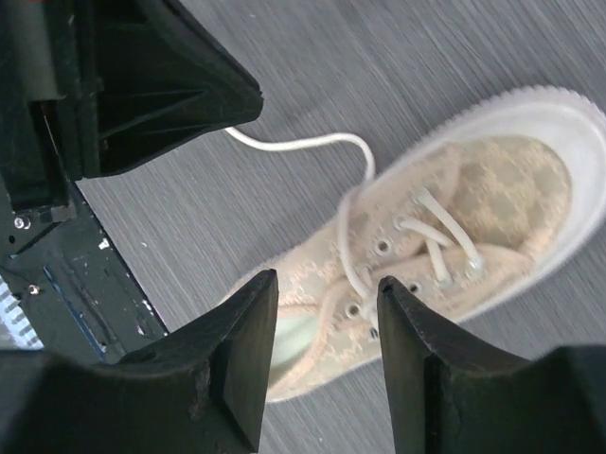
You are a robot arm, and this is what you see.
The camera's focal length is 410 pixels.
1. What's the camera depth reading for the spot at (82, 333) (cm)? Round it. Answer in JSON.
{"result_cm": 33}
2. Okay, the spot at (534, 205) versus the spot at (198, 298): which one's closer to the camera? Answer in JSON.
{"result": "spot at (534, 205)"}
3. what is distance between the spot at (198, 298) and the spot at (534, 205)
(Unit: cm) Round it. Answer in JSON.
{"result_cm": 22}
4. Tell me the distance between the spot at (82, 333) and the spot at (568, 271). (Unit: cm) Round it. Answer in JSON.
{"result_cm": 34}
5. Quick one: depth of the spot at (310, 392) (cm)? Round it. Answer in JSON.
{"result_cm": 28}
6. How far are the spot at (461, 352) and the spot at (310, 392) from each other (cm)? Round it. Answer in JSON.
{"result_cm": 23}
7. What's the distance to the spot at (461, 352) from the camera position (cm)? Round it. Answer in JSON.
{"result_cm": 7}
